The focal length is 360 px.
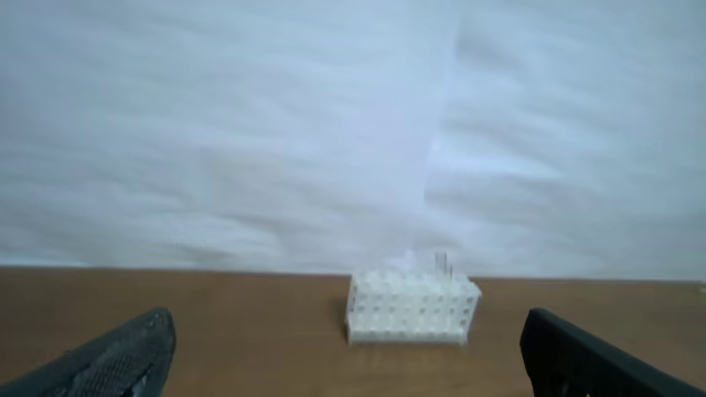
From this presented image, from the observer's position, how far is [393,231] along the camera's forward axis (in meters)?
0.67

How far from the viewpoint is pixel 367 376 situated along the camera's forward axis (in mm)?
453

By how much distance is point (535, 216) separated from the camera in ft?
2.34

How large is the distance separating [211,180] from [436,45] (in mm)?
417

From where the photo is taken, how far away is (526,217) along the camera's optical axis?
71.1 centimetres

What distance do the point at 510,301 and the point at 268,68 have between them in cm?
59.1

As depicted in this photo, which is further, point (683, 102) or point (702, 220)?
point (702, 220)

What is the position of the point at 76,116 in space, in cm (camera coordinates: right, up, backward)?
(-38.4, 11.9, -50.6)

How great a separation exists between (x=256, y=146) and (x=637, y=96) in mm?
692

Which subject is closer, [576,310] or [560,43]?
[560,43]

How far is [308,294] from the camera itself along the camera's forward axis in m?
0.60

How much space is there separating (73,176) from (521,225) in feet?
2.59

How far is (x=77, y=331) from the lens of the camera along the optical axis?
1.498ft

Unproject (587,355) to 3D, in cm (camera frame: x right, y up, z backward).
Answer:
(4.8, -3.1, -7.0)

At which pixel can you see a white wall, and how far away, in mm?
[330,131], 583 mm

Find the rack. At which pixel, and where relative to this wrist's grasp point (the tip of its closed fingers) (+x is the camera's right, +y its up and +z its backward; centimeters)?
[412,306], offset (9.4, -11.4, -40.5)

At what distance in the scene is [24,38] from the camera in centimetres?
46.4

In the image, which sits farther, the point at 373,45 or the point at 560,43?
the point at 560,43

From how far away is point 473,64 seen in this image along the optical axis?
58.2 cm
